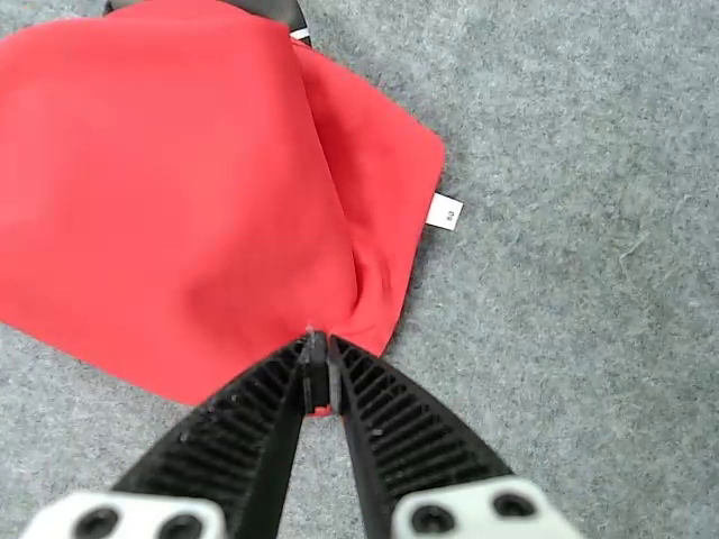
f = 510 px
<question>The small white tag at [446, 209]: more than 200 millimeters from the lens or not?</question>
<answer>Yes.</answer>
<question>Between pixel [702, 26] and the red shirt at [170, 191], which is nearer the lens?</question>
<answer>The red shirt at [170, 191].</answer>
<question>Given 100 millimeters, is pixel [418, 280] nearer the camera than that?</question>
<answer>No.</answer>
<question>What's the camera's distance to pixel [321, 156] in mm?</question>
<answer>213 millimeters.</answer>
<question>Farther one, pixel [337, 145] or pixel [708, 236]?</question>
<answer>Pixel [708, 236].</answer>
